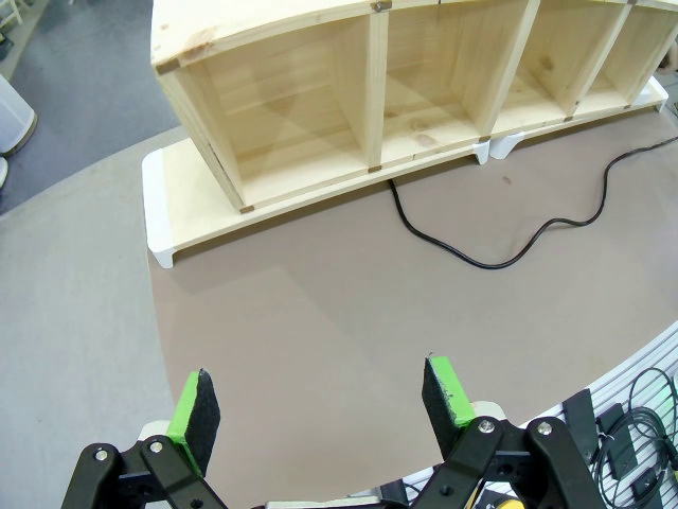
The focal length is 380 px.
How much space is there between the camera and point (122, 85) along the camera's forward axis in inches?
75.45

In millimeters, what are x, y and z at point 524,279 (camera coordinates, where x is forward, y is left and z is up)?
(533, -281, -29)

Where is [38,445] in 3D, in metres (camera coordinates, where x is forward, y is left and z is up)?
(1.198, 1.354, -0.839)

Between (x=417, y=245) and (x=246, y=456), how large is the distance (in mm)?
390

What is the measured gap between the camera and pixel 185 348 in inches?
20.77

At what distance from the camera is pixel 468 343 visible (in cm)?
50.7

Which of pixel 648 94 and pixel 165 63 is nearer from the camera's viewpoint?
pixel 165 63

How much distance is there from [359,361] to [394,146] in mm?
310

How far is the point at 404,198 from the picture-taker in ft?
1.938

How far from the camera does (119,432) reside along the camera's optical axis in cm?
123.0

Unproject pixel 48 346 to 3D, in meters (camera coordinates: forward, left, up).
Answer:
(1.366, 1.324, -0.393)

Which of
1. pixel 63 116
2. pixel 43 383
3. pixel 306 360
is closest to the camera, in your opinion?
pixel 306 360

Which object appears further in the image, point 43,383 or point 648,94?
point 43,383

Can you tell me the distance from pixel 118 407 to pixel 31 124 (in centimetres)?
210.0

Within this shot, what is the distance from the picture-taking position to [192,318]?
0.544m

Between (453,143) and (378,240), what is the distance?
0.612 ft

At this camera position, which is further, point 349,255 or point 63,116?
point 63,116

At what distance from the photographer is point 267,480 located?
45.5 cm

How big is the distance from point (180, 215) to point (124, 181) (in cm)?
140.2

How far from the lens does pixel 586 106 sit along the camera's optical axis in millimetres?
564

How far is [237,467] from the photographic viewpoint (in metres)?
0.463

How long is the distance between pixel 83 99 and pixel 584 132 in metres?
2.611

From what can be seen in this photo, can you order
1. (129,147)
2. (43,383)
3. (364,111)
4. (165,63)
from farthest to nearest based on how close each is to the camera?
(129,147), (43,383), (364,111), (165,63)
